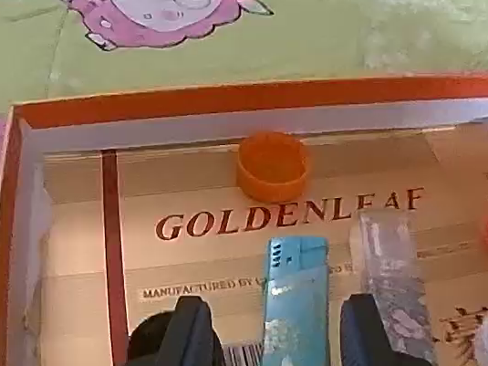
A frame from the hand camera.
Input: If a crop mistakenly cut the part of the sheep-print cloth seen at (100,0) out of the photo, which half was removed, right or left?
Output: left
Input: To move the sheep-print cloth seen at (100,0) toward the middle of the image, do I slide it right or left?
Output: right
